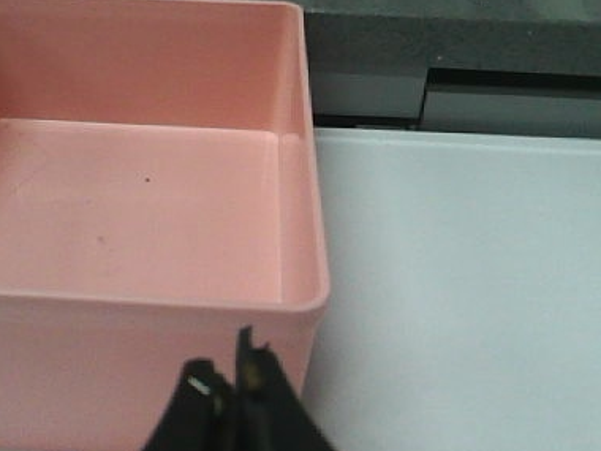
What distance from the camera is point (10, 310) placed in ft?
0.918

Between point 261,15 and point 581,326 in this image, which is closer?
point 581,326

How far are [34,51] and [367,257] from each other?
0.278m

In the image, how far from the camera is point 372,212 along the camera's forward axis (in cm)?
51.6

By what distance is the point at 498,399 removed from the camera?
1.300ft

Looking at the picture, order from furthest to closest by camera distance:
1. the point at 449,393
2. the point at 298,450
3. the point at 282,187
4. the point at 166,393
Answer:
the point at 282,187, the point at 449,393, the point at 166,393, the point at 298,450

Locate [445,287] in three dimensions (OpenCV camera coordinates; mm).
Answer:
(82, 35, 461)

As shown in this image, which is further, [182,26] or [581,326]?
[182,26]

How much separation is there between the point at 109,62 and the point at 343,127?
19.1 cm

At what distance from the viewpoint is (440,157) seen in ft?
1.904

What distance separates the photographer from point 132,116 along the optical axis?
57.2cm

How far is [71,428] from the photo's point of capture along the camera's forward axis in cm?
32.5

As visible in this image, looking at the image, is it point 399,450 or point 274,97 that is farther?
point 274,97

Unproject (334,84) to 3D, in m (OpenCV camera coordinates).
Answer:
(0.026, -0.107, 0.597)

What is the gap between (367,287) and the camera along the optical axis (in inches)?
17.91

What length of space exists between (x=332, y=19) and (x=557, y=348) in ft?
0.876

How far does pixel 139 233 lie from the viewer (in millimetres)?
472

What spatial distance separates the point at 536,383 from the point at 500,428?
0.126ft

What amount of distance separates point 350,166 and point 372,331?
0.546 ft

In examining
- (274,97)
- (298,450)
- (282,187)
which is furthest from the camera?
(274,97)

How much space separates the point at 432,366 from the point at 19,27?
0.358 meters

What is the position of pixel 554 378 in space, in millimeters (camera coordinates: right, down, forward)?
(126, 77, 411)

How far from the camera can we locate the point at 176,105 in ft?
1.863
